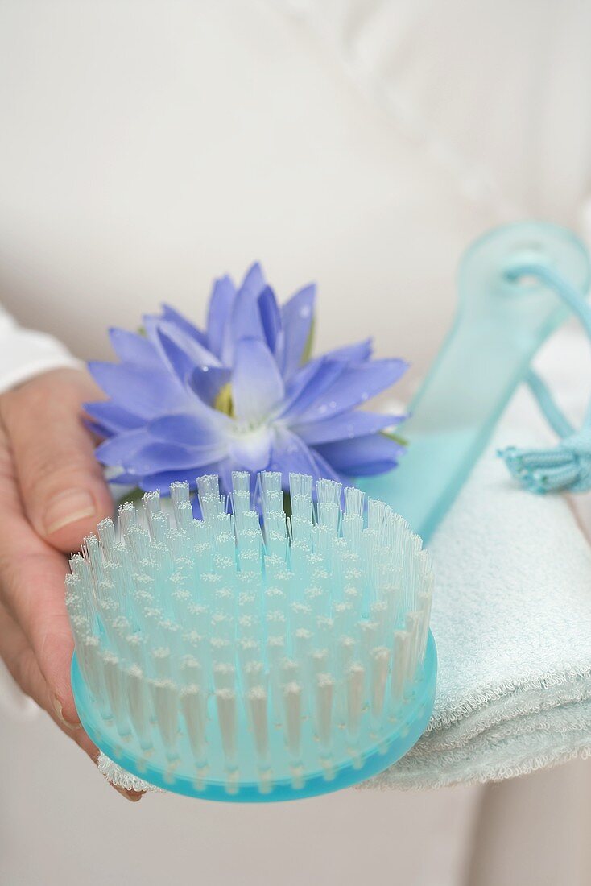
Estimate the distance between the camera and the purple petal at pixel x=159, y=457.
about 38.4 cm
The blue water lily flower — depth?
about 38.7 cm
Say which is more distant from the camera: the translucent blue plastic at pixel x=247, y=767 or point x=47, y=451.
point x=47, y=451
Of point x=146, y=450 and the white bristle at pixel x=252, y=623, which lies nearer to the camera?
the white bristle at pixel x=252, y=623
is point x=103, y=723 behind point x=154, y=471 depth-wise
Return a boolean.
false
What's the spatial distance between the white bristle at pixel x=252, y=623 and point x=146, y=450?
about 8.4 cm
